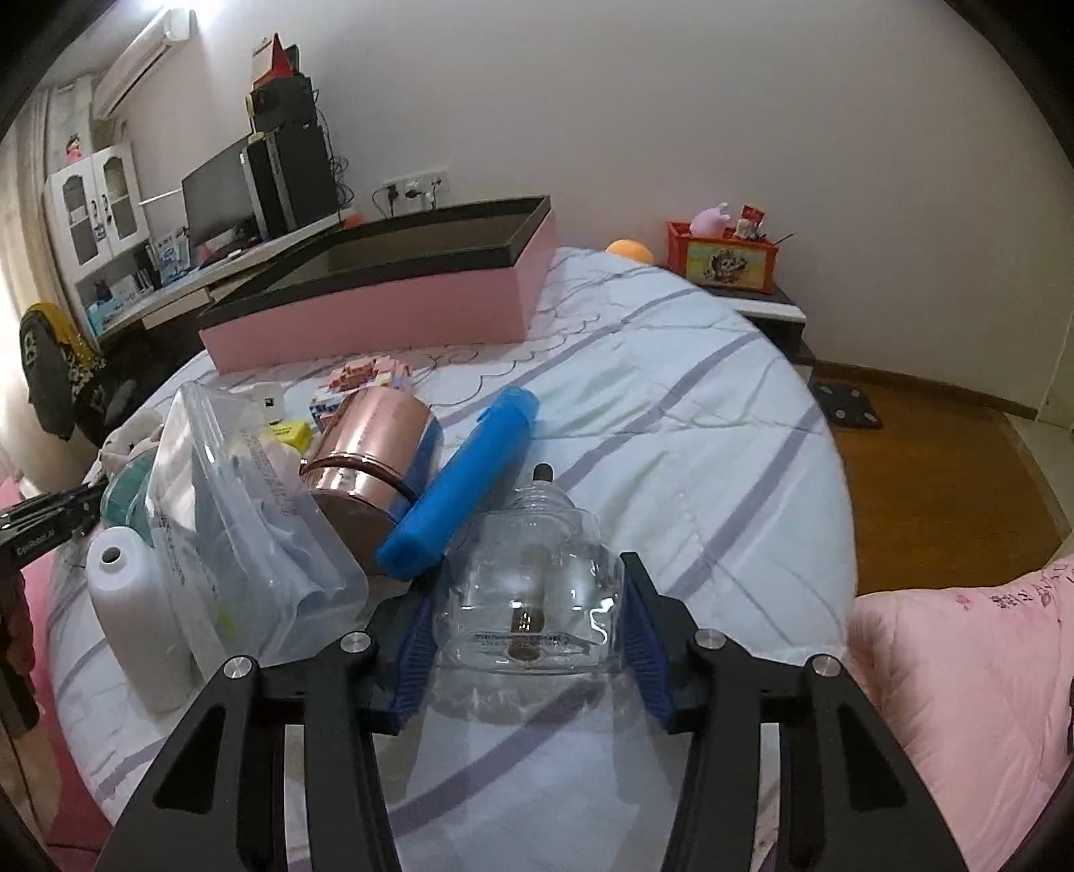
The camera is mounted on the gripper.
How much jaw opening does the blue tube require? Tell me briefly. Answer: Side to side, the width of the blue tube is about 1.4 centimetres.
